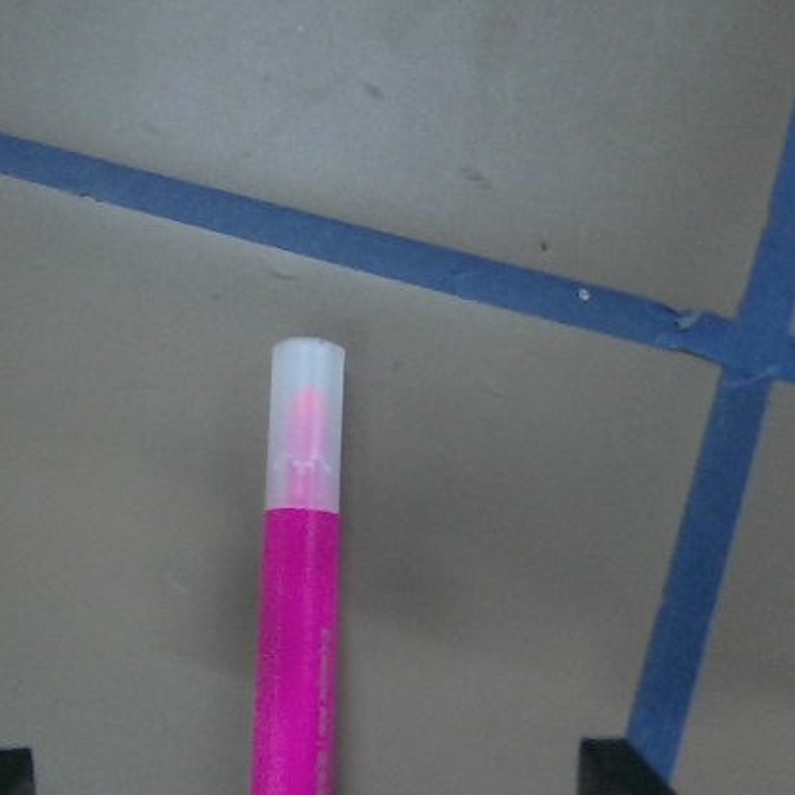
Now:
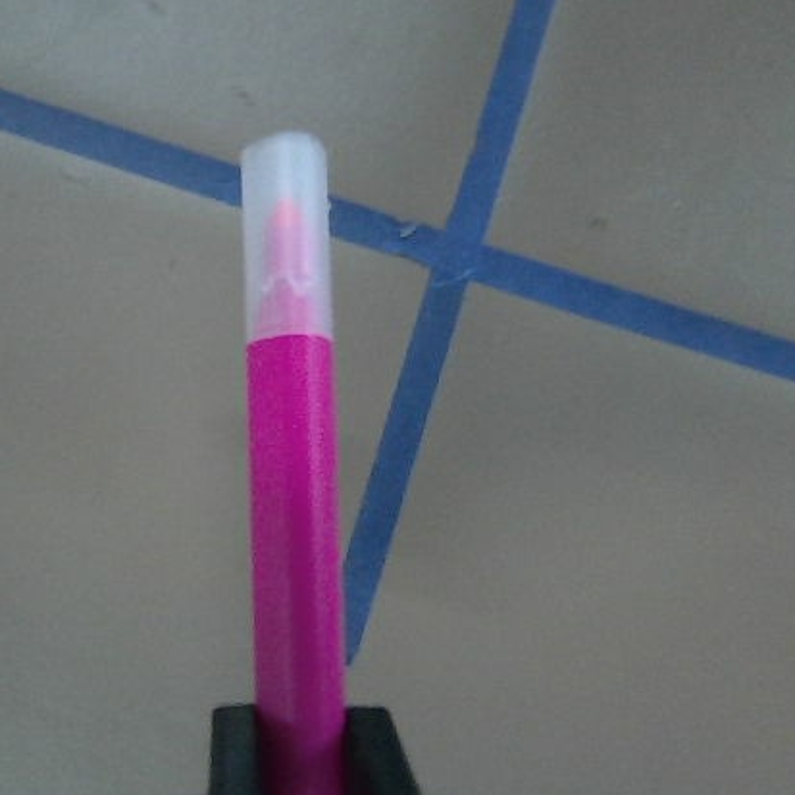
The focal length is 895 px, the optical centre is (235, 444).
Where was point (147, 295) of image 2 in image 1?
[367, 402]
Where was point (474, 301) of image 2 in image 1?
[782, 404]
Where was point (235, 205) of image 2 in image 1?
[467, 298]
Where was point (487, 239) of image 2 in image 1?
[794, 330]
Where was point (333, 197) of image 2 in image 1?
[591, 285]
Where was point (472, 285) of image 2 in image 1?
[778, 385]
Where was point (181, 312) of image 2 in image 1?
[408, 422]
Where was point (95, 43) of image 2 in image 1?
[310, 133]
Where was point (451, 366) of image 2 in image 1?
[756, 486]
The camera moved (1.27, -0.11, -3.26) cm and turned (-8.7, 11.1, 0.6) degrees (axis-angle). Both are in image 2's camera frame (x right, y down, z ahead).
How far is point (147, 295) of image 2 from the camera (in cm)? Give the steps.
Same point in image 1: (367, 402)
Lens distortion: small
Corrected for the turn = (367, 402) rotated by (8.7, -11.1, -0.6) degrees = (192, 264)
Parallax in x = 192 - 147 = 45 px
Pixels from centre = 192 - 235 = -43 px
Depth = (focal length * move right - pixels from centre * move ahead) / parallax = (895 * 1.27 - (-43) * (-3.26)) / 45 = (1136.65 - 140.18) / 45 = 996.47 / 45 = 22.1 cm
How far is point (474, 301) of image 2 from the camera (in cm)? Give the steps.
Same point in image 1: (782, 404)
Lens distortion: small
Corrected for the turn = (782, 404) rotated by (8.7, -11.1, -0.6) degrees = (573, 271)
Parallax in x = 573 - 474 = 99 px
Pixels from centre = 573 - 235 = 338 px
Depth = (focal length * move right - pixels from centre * move ahead) / parallax = (895 * 1.27 - 338 * (-3.26)) / 99 = (1136.65 - (-1101.88)) / 99 = 2238.53 / 99 = 22.6 cm
